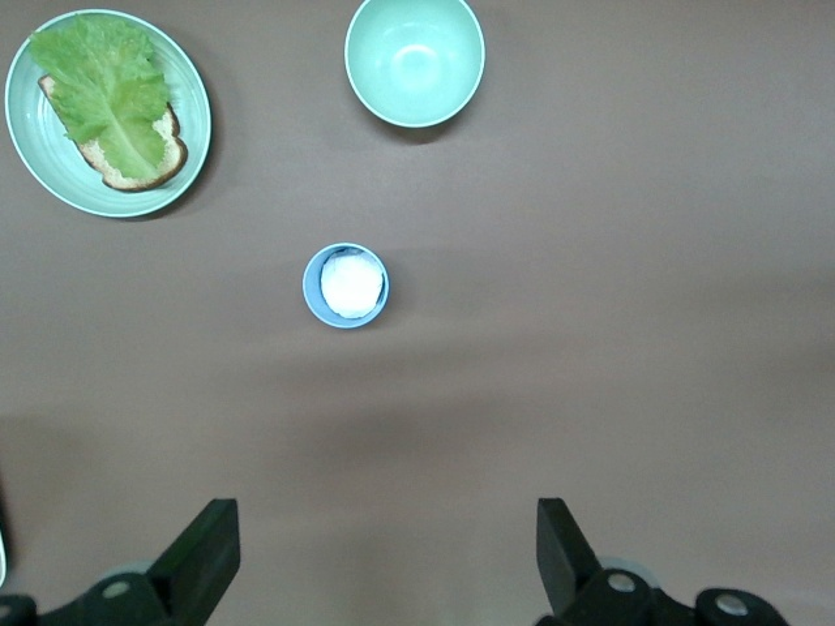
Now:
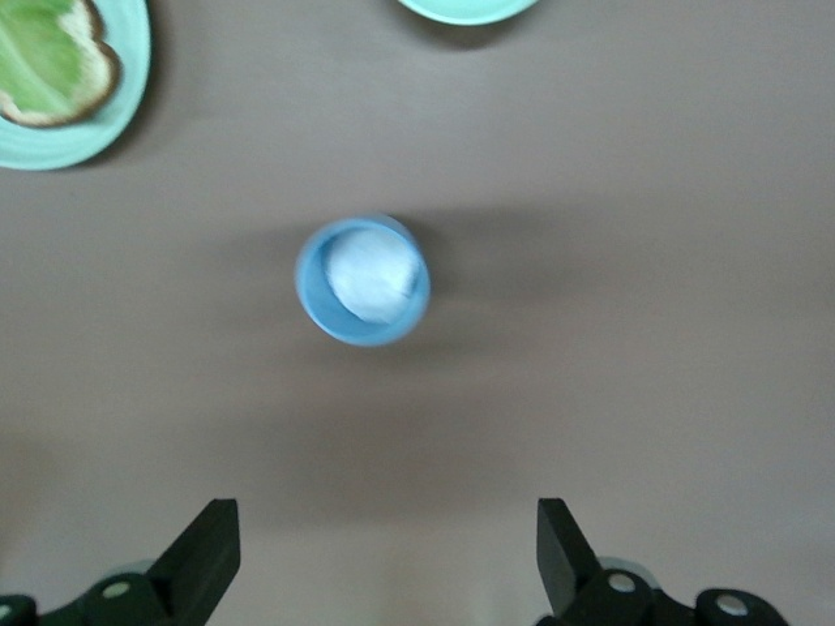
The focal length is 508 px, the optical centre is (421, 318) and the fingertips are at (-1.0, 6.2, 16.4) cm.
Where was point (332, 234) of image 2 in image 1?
[325, 255]
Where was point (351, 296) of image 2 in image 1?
[336, 302]
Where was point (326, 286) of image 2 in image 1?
[319, 293]
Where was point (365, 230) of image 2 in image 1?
[347, 255]
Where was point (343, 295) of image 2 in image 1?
[331, 299]
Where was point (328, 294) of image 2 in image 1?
[320, 298]
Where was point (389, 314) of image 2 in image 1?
[363, 315]
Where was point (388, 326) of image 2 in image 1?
[360, 320]
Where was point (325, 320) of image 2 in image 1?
[317, 313]
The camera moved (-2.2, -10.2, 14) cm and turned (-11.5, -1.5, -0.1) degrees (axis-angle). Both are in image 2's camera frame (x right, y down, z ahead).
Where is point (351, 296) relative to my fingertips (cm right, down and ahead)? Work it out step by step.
Same point in image 1: (336, 302)
Lens distortion: small
Corrected for the turn = (336, 302) rotated by (11.5, 1.5, 0.1) degrees = (348, 198)
Parallax in y = 198 - 296 = -98 px
Pixels from centre = 198 - 318 = -120 px
Depth = (focal length × move down - pixels from centre × move ahead) / parallax = (508 × (-10.2) - (-120) × 14) / (-98) = (-5181.6 - (-1680)) / (-98) = -3501.6 / (-98) = 35.7 cm
Right of the camera = (x - centre x) × depth / focal length = (351 - 421) × 35.7 / 508 = -4.9 cm
Down from the camera = (y - centre y) × depth / focal length = (296 - 318) × 35.7 / 508 = -1.5 cm
From the fingertips = (right, down, depth) - fingertips = (-4.9, -1.5, 35.7) - (-1.0, 6.2, 16.4) = (-3.9, -7.7, 19.3) cm
Would the fingertips close on that exact spot? no
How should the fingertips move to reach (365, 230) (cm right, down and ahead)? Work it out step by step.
Same point in image 1: (347, 255)
Lens distortion: small
Corrected for the turn = (347, 255) rotated by (11.5, 1.5, 0.1) degrees = (358, 148)
Parallax in y = 148 - 230 = -82 px
Pixels from centre = 148 - 318 = -170 px
Depth = (focal length × move down - pixels from centre × move ahead) / parallax = (508 × (-10.2) - (-170) × 14) / (-82) = (-5181.6 - (-2380)) / (-82) = -2801.6 / (-82) = 34.2 cm
Right of the camera = (x - centre x) × depth / focal length = (365 - 421) × 34.2 / 508 = -3.8 cm
Down from the camera = (y - centre y) × depth / focal length = (230 - 318) × 34.2 / 508 = -5.9 cm
From the fingertips = (right, down, depth) - fingertips = (-3.8, -5.9, 34.2) - (-1.0, 6.2, 16.4) = (-2.8, -12.1, 17.8) cm
Would the fingertips close on that exact spot? no
